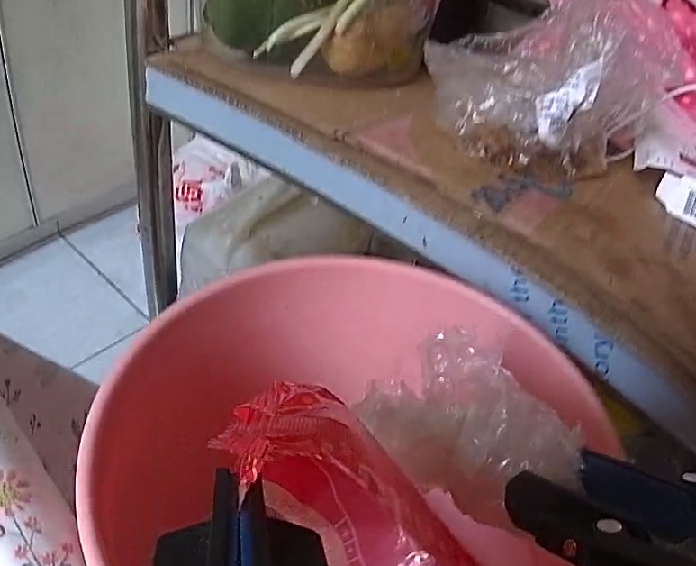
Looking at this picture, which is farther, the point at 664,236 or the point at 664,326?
the point at 664,236

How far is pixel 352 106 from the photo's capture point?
0.368 meters

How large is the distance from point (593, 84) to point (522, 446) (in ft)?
0.652

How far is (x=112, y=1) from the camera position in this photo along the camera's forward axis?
80.6 cm

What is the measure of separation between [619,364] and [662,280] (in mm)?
53

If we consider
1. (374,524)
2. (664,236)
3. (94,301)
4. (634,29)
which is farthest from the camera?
(94,301)

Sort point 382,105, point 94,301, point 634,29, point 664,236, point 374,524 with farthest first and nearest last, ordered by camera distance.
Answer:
point 94,301, point 382,105, point 664,236, point 634,29, point 374,524

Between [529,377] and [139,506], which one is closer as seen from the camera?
[139,506]

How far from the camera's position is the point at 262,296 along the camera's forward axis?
0.263 meters

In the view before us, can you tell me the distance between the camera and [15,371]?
23.9cm

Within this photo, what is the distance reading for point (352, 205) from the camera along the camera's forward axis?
1.161 ft

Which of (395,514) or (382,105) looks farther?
(382,105)

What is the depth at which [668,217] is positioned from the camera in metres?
0.327

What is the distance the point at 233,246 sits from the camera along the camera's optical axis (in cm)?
48.2

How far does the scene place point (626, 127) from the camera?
331 mm

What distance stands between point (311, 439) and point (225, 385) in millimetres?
139

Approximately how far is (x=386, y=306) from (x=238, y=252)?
228mm

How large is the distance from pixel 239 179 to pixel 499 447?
66.1 cm

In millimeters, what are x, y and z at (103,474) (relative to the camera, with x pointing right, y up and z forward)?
(-84, -67, 172)

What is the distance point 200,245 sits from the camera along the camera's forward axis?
1.624 ft

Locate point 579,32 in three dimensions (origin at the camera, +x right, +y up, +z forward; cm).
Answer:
(13.3, 13.8, 26.7)

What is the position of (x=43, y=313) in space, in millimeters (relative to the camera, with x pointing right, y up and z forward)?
(-523, -44, 857)

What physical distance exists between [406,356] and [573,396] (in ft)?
0.325
